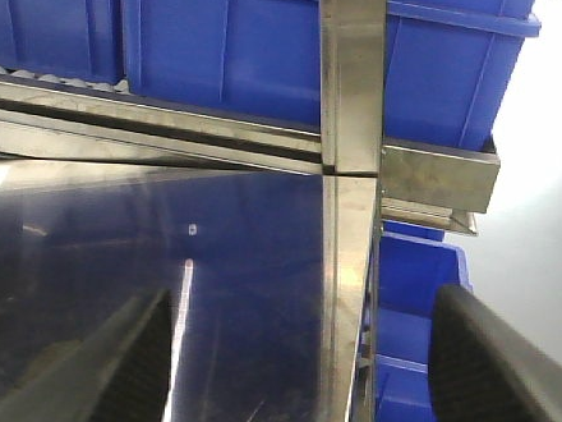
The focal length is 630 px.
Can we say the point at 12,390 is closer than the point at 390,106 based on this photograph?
Yes

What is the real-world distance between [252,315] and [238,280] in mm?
45

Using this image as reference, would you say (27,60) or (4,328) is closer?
(4,328)

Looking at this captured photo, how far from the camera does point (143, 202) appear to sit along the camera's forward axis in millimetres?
648

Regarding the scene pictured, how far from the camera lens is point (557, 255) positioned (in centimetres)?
182.0

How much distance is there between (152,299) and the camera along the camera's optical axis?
0.408 feet

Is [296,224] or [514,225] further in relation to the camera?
[514,225]

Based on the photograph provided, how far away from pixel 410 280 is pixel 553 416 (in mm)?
1266

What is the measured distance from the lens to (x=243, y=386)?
1.435 ft

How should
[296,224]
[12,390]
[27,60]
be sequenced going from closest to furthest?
[12,390] → [296,224] → [27,60]

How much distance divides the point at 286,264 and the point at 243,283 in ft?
0.144

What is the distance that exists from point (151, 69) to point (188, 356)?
0.418 metres

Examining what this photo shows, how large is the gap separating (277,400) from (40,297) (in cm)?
22.4

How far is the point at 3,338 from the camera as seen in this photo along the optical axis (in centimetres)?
48.8

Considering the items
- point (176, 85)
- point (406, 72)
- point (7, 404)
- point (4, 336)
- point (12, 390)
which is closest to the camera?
point (7, 404)

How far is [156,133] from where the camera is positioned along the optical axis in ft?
2.449

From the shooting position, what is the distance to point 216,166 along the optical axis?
0.720 m

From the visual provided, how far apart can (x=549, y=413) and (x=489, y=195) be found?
0.672m

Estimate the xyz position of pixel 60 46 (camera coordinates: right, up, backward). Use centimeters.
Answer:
(-28.2, 21.1, -81.5)

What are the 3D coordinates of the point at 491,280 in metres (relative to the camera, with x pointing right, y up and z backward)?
(0.577, -0.191, -1.741)

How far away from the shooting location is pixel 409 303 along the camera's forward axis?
4.383ft

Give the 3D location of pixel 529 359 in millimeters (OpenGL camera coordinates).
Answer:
(35, -21, -91)

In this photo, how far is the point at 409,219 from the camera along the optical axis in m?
0.764
